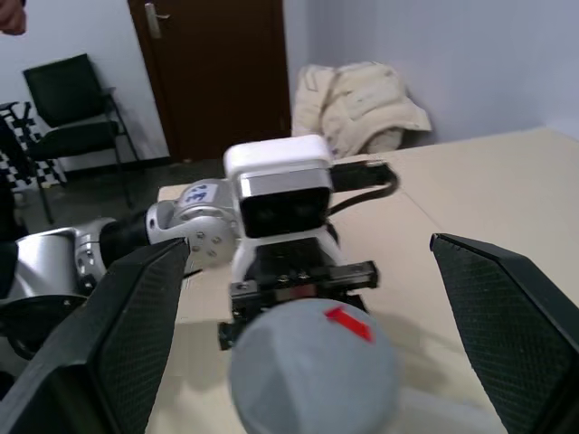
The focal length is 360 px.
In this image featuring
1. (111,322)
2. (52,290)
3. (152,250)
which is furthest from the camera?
(52,290)

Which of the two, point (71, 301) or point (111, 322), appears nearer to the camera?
point (111, 322)

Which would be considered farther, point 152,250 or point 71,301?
point 71,301

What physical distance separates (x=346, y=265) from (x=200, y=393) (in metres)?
0.22

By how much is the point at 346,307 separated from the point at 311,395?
34 mm

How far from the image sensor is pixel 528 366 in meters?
0.06

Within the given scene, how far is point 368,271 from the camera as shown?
171 millimetres

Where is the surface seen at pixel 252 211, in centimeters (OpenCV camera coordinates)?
(-1.5, -0.2, 16.9)

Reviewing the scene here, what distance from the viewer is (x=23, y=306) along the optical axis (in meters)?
0.25

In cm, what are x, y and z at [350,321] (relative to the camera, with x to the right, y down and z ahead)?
(2.1, 3.4, 11.7)

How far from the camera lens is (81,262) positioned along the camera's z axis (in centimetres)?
26.5

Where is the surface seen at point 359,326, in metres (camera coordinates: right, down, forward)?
(0.024, 0.035, 0.115)

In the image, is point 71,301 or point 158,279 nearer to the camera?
point 158,279

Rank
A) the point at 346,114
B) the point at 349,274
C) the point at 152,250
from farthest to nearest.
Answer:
the point at 346,114 → the point at 349,274 → the point at 152,250

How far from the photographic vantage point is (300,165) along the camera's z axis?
164 mm

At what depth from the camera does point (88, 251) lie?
266 mm

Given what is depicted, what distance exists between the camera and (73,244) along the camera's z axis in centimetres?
27.6

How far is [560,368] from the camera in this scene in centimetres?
5.8

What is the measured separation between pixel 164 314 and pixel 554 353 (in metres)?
0.07

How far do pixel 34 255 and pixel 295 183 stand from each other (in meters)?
0.22

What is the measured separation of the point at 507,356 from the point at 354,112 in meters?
1.12

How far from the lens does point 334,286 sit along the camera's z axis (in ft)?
0.57

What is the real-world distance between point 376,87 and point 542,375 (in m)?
1.19
